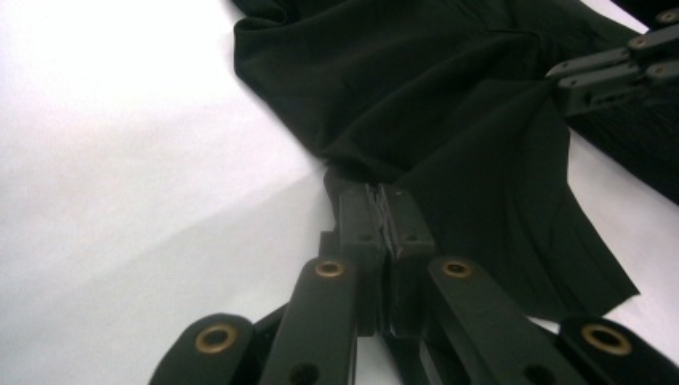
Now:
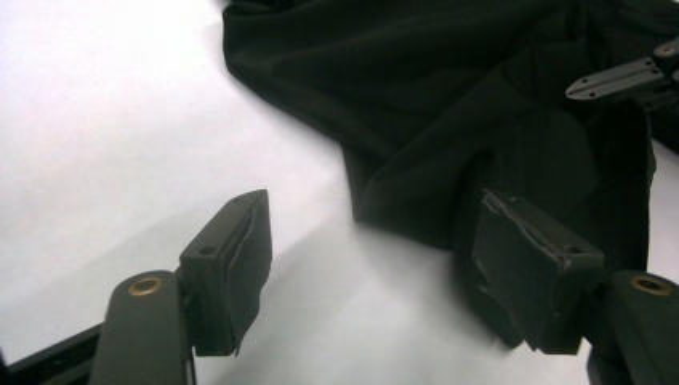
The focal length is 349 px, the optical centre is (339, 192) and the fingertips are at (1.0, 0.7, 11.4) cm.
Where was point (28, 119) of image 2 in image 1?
[61, 111]
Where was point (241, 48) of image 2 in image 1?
[251, 58]
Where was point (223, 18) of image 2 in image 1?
[234, 31]
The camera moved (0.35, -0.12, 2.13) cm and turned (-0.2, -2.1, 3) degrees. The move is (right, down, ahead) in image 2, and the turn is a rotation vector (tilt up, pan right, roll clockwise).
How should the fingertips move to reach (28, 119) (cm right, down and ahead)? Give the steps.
Same point in image 1: (61, 111)
Lens distortion: small
With the camera's turn undone = (61, 111) rotated by (0.2, 2.1, -3) degrees = (77, 126)
Parallax in x = 77 - 28 = 49 px
Pixels from centre = 77 - 339 = -262 px
Depth = (focal length * move right - pixels from centre * move ahead) / parallax = (349 * 0.35 - (-262) * 2.13) / 49 = (122.15 - (-558.06)) / 49 = 680.21 / 49 = 13.9 cm
Right of the camera ≈ -12.6 cm
Down from the camera ≈ -2.9 cm
From the fingertips = (right, down, depth) - fingertips = (-12.6, -2.9, 13.9) - (1.0, 0.7, 11.4) = (-13.6, -3.6, 2.5) cm
Between the fingers? no
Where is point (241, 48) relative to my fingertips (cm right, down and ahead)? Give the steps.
Same point in image 1: (251, 58)
Lens distortion: small
With the camera's turn undone = (251, 58) rotated by (0.2, 2.1, -3) degrees = (258, 62)
Parallax in x = 258 - 241 = 17 px
Pixels from centre = 258 - 339 = -81 px
Depth = (focal length * move right - pixels from centre * move ahead) / parallax = (349 * 0.35 - (-81) * 2.13) / 17 = (122.15 - (-172.53)) / 17 = 294.68 / 17 = 17.3 cm
Right of the camera = (x - centre x) * depth / focal length = (241 - 339) * 17.3 / 349 = -4.9 cm
Down from the camera = (y - centre y) * depth / focal length = (48 - 192) * 17.3 / 349 = -7.1 cm
From the fingertips = (right, down, depth) - fingertips = (-4.9, -7.1, 17.3) - (1.0, 0.7, 11.4) = (-5.9, -7.8, 5.9) cm
Between the fingers? no
